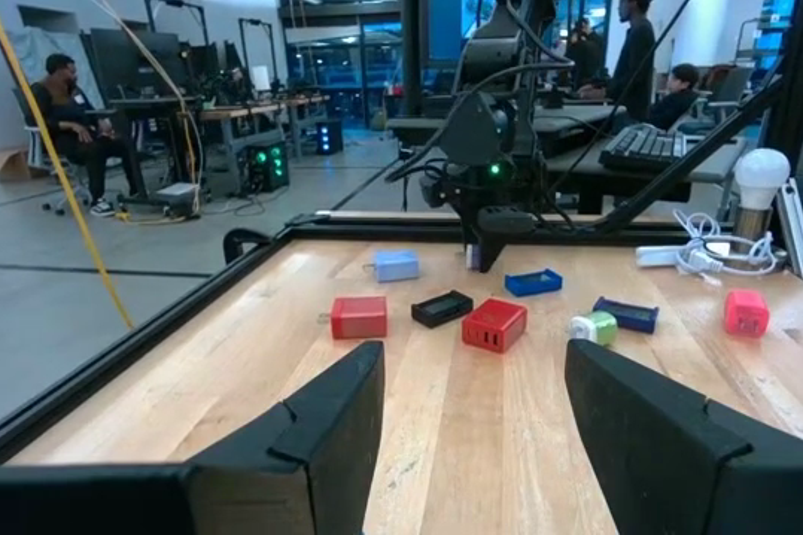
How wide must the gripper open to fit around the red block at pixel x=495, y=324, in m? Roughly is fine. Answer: 0.06 m
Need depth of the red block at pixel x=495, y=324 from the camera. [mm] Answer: 462 mm
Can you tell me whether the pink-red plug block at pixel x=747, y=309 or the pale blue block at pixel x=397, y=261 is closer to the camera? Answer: the pink-red plug block
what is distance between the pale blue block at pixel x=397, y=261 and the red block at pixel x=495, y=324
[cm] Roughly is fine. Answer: 21 cm
